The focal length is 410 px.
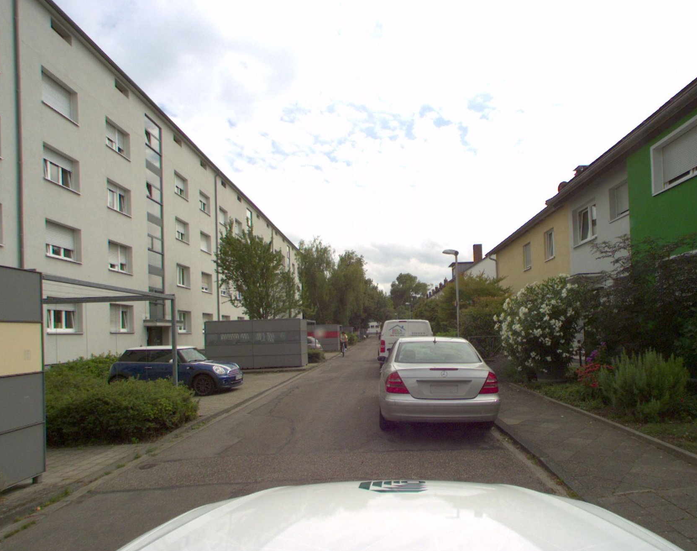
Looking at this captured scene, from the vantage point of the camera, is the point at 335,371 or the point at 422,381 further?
the point at 335,371

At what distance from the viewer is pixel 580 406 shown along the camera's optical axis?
6396mm

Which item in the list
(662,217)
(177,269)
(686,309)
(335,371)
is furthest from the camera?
(177,269)

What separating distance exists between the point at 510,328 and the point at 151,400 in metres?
7.28

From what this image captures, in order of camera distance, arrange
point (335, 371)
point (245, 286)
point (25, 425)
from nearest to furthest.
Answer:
point (25, 425) → point (335, 371) → point (245, 286)

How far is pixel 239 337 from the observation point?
63.9 feet

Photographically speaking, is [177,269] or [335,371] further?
[177,269]

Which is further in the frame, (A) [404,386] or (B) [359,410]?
(B) [359,410]

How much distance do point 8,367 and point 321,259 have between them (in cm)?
4662

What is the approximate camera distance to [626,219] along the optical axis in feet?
36.3

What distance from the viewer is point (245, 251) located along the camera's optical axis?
23.6 metres

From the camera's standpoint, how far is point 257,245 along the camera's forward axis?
2327 cm

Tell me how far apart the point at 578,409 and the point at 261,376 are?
42.2 ft

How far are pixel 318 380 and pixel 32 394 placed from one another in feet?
31.2

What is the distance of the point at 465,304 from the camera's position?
18.5 meters

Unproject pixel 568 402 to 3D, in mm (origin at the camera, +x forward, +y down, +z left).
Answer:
(6799, 2261, -3982)

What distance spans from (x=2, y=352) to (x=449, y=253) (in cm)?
1372

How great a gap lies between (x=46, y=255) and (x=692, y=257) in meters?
19.5

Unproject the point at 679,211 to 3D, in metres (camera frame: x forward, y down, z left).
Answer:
(8.36, -1.37, -7.15)

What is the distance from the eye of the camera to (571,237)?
47.1ft

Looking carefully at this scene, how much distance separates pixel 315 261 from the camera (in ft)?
166

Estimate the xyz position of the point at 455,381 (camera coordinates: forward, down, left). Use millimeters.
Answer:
(5356, 1440, -1487)

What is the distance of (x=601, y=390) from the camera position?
6.55 meters
